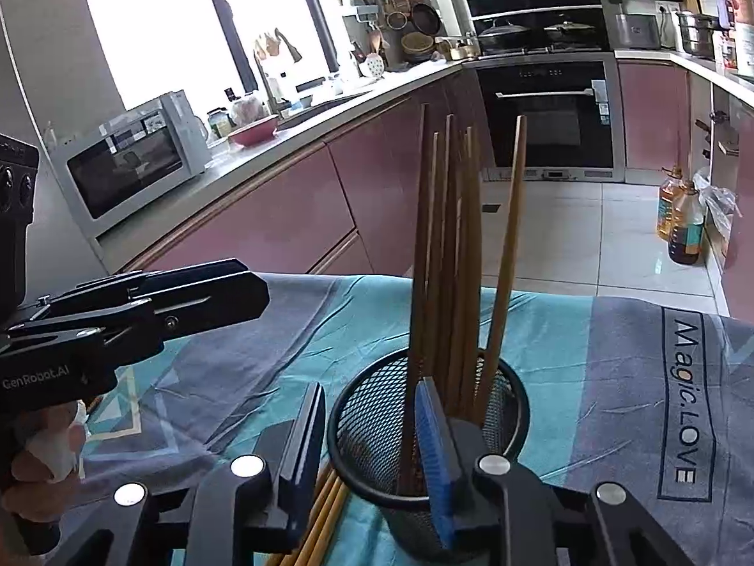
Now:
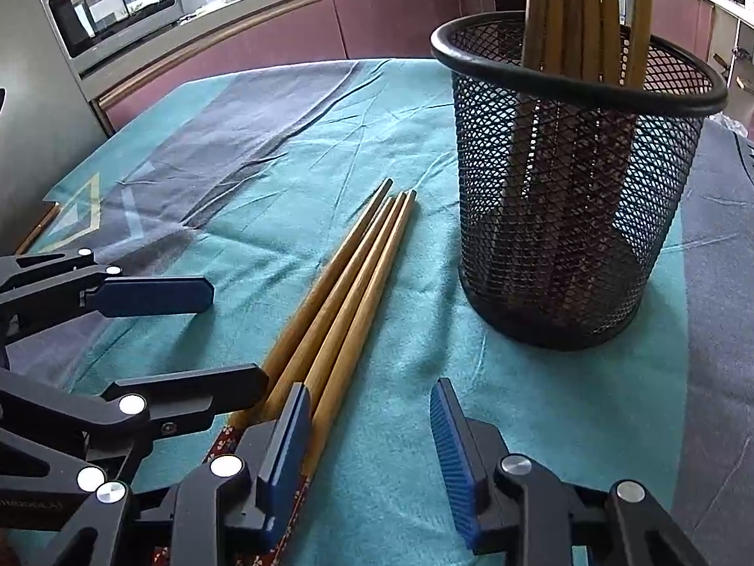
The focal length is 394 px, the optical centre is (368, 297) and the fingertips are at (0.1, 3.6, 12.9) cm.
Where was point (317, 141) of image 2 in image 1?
[301, 378]
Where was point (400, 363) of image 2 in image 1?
out of view
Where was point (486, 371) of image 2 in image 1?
out of view
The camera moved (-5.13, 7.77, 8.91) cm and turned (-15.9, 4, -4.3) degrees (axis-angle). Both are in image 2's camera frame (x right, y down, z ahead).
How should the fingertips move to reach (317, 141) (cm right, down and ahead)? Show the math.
Match in image 1: (301, 378)
Lens distortion: too large to triangulate
Estimated depth ≈ 25.4 cm
Right of the camera ≈ -3.5 cm
Down from the camera ≈ -10.7 cm
From the fingertips = (right, down, depth) - fingertips = (-3.5, -10.7, 25.4) - (0.1, 3.6, 12.9) = (-3.6, -14.3, 12.5) cm
If I closed now, would that point be between the fingertips? no
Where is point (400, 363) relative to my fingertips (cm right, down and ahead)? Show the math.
Match in image 1: out of view, so can't triangulate
Estimated depth ≈ 14.0 cm
Right of the camera = (x - centre x) × depth / focal length = (400 - 368) × 14.0 / 394 = 1.1 cm
Down from the camera = (y - centre y) × depth / focal length = (363 - 297) × 14.0 / 394 = 2.3 cm
From the fingertips = (right, down, depth) - fingertips = (1.1, 2.3, 14.0) - (0.1, 3.6, 12.9) = (1.0, -1.3, 1.1) cm
If I closed now, would that point be between the fingertips? maybe
